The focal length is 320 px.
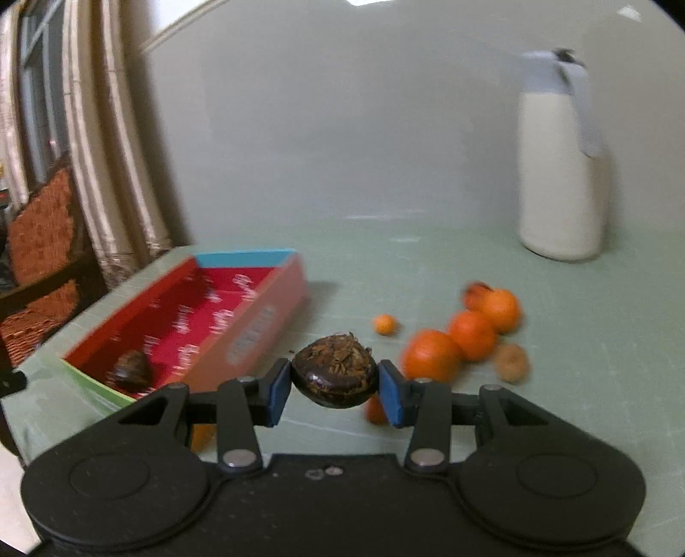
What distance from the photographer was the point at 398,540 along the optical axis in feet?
0.119

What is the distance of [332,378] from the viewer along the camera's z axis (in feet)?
0.394

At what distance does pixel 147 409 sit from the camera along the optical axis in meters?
0.073

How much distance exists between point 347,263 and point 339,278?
0.135ft

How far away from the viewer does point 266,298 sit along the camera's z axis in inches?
11.48

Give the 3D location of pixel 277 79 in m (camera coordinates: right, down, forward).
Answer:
(-0.103, -0.383, 0.482)

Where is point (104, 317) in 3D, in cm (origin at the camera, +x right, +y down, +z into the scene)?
(-38.3, 4.5, 42.9)

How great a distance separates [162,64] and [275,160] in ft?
1.370

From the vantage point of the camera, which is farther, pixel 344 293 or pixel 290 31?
pixel 290 31

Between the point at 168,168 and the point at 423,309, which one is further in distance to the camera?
the point at 168,168

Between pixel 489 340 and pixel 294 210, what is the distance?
472 mm

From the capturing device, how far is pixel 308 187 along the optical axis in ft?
1.866

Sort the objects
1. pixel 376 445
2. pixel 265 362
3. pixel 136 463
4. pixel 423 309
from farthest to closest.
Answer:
pixel 423 309 > pixel 265 362 > pixel 376 445 > pixel 136 463

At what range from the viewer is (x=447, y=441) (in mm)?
61

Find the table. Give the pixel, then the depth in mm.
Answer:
(578,343), 215 mm

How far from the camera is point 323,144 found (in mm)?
517

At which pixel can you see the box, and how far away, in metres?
[257,325], 0.279 metres

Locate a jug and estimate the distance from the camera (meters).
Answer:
[561, 170], 0.283 meters

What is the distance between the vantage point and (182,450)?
0.055m

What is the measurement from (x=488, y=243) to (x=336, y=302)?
0.241 m
